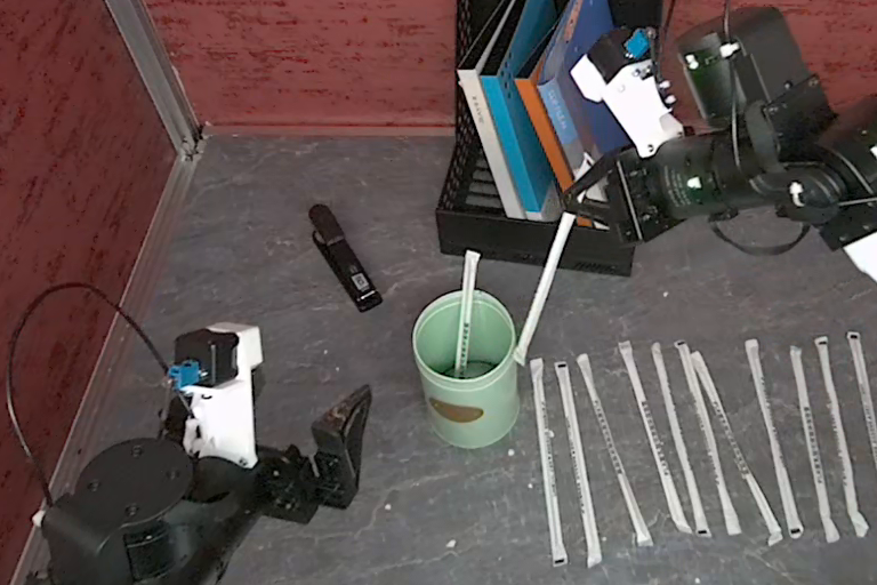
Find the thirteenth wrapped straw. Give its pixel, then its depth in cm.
(636, 517), 87.3 cm
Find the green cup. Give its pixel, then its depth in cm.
(474, 410), 85.9 cm
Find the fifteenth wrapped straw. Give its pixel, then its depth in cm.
(554, 513), 87.8 cm
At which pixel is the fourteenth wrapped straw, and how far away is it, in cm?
(587, 534), 86.1 cm
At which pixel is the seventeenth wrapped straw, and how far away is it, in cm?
(473, 259), 85.4 cm
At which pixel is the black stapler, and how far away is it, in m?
(329, 235), 1.069 m
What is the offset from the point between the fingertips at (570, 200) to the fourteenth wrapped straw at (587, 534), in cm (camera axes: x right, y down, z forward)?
2.4, 34.5, 19.1
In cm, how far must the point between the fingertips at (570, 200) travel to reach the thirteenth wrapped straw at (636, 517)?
39.6
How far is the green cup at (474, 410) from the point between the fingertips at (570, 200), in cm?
30.2
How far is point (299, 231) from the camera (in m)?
1.112
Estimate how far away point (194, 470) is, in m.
0.547
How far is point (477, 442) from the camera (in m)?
0.925
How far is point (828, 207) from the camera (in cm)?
45.4
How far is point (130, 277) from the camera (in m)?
1.126
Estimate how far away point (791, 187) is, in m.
0.468
